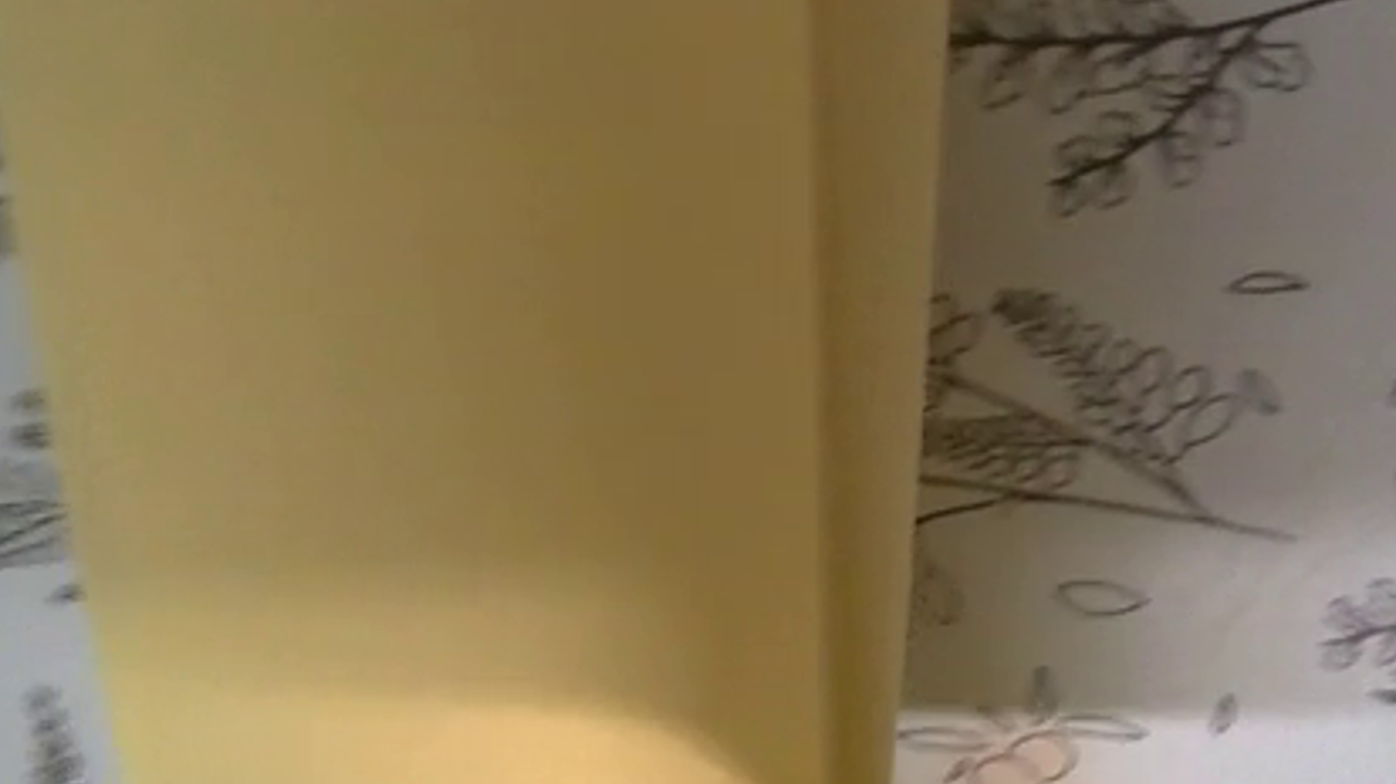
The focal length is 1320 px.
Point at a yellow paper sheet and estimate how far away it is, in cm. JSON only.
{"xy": [458, 261], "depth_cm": 9.8}
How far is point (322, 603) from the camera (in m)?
0.111
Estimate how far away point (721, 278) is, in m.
0.096
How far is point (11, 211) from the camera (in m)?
0.101
